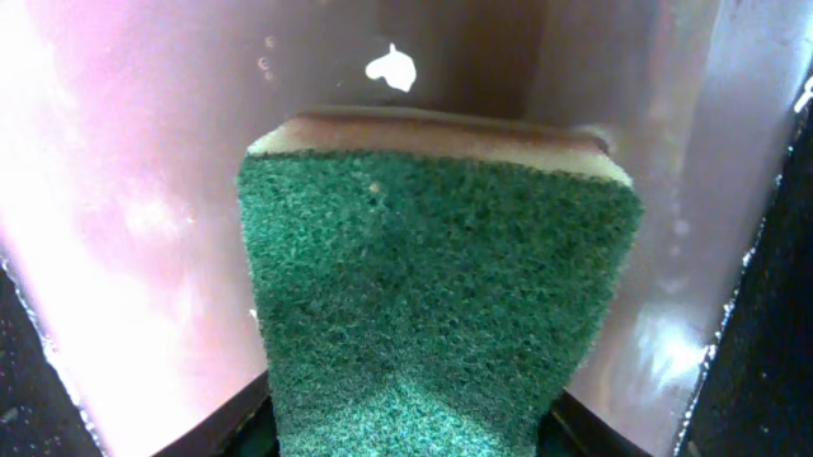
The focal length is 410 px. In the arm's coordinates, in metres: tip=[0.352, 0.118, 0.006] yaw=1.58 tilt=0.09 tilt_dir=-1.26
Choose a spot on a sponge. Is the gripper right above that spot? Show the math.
Sponge: pixel (441, 226)
Going straight down, the gripper lands at: (405, 348)
Gap right in the picture ≈ 0.006 m
Gap up in the picture ≈ 0.048 m
Picture right, in the arm's axes = (cos(yaw), sin(yaw)) = (cos(1.58), sin(1.58)) = (-0.009, 1.000)
Picture up, in the arm's axes = (-sin(yaw), cos(yaw)) = (-1.000, -0.009)
Move = gap right · picture right + gap up · picture up = 0.006 · (-0.009, 1.000) + 0.048 · (-1.000, -0.009) = (-0.048, 0.006) m
Target = tip + move = (0.352, 0.118) + (-0.048, 0.006) = (0.304, 0.124) m
Length of the move = √((-0.048)² + 0.006²) = 0.048 m
Lined up (within 0.02 m)? 0.048 ≥ 0.02, so no
